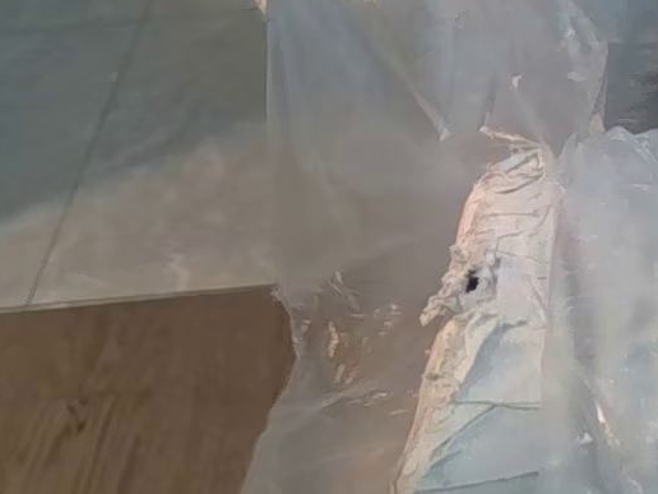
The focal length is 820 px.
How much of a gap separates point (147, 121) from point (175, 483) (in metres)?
0.60

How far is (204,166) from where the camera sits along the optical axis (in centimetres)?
119.0

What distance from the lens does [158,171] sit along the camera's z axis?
3.934 ft

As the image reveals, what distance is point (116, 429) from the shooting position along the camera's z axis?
36.50 inches

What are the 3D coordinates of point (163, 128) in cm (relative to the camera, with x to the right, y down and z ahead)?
(-23.4, -17.3, 126.6)

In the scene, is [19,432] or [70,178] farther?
[70,178]

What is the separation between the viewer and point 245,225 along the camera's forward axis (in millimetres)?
1094

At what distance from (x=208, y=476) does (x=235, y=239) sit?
1.051 feet

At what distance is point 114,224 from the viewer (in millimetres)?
1142

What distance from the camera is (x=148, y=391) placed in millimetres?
951

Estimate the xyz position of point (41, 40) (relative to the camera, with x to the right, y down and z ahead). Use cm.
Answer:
(-47.4, -34.8, 149.4)

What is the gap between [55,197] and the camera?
3.955 ft

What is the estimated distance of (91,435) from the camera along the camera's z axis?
0.93 metres

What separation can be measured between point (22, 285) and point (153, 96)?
36.9 centimetres

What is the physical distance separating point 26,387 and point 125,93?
0.52 meters
